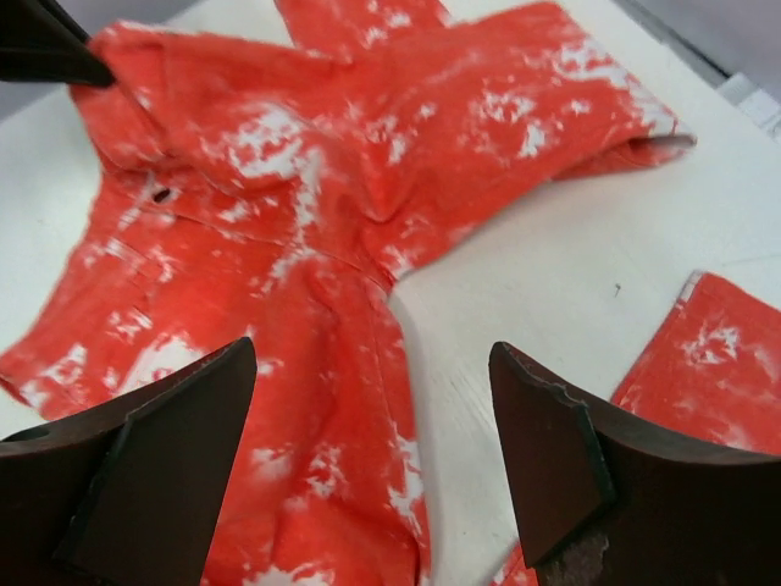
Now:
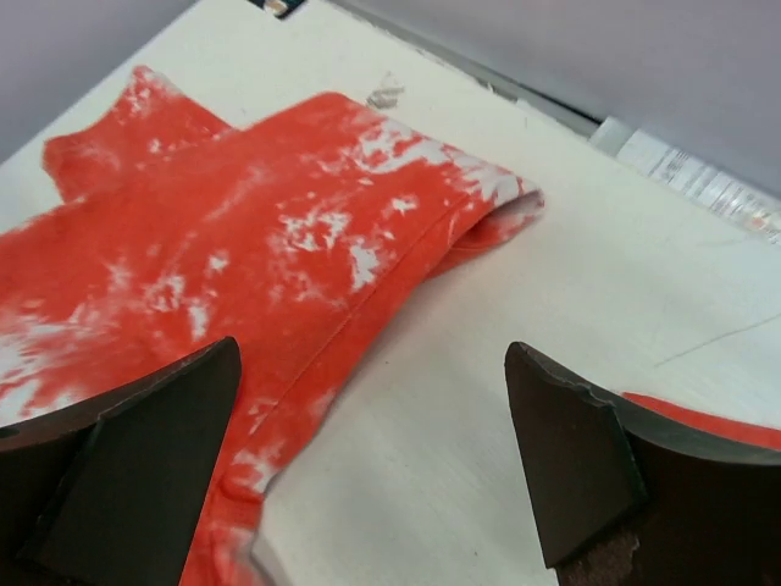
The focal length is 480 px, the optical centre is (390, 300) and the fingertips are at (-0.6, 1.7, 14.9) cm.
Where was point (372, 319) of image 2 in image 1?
[523, 182]
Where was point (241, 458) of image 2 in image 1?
[389, 250]
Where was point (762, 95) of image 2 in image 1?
out of view
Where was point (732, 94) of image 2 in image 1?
out of view
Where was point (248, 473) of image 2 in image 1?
[391, 261]
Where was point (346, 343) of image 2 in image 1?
[496, 194]
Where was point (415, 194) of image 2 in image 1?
[591, 103]
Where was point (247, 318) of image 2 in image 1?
[434, 150]
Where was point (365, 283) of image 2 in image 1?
[529, 155]
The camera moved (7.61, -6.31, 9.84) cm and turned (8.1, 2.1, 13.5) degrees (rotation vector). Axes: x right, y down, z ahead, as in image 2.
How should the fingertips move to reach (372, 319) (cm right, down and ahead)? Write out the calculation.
Match in image 1: (523, 182)
Lens distortion: small
With the camera's turn undone = (523, 182) rotated by (-8.1, -2.1, -13.5) degrees = (479, 228)
Parallax in x = 479 - 372 = 107 px
Pixels from centre = 479 - 390 = 89 px
Depth = (focal length · move right - pixels from centre · move ahead) / parallax = (480 · 7.61 - 89 · 9.84) / 107 = (3652.8 - 875.76) / 107 = 2777.04 / 107 = 26.0 cm
Right of the camera = (x - centre x) · depth / focal length = (372 - 390) · 26.0 / 480 = -1.0 cm
Down from the camera = (y - centre y) · depth / focal length = (319 - 300) · 26.0 / 480 = 1.0 cm
Offset = (right, down, depth) - fingertips = (-1.0, 1.0, 26.0) - (-0.6, 1.7, 14.9) = (-0.4, -0.7, 11.1) cm
Between the fingers? no
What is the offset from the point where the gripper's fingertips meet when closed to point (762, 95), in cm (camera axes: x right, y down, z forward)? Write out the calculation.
Match in image 1: out of view, so can't triangulate
Estimated depth ≈ 24.5 cm
Right of the camera ≈ 19.2 cm
Down from the camera ≈ -10.6 cm
Offset = (right, down, depth) - fingertips = (19.2, -10.6, 24.5) - (-0.6, 1.7, 14.9) = (19.8, -12.3, 9.6) cm
Between the fingers? no
